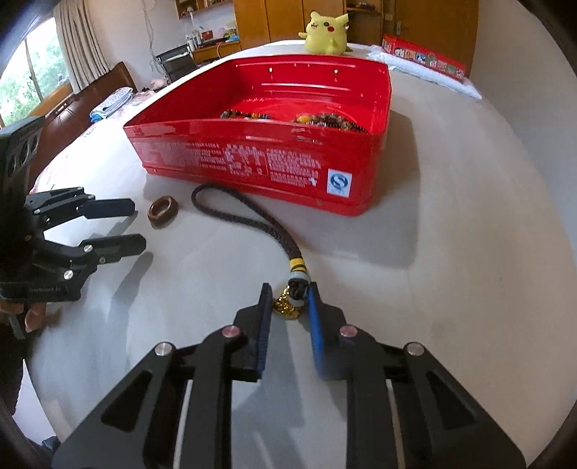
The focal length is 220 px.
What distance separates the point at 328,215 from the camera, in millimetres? 155 millimetres from the camera.
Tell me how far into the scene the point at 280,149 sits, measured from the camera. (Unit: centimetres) 12.7 centimetres or so.
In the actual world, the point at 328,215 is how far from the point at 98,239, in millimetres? It comes to 168 millimetres.
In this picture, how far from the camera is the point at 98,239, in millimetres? Around 112 millimetres.
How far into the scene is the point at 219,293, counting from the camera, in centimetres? Its depth is about 12.9 centimetres.
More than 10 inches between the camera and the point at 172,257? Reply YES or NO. NO
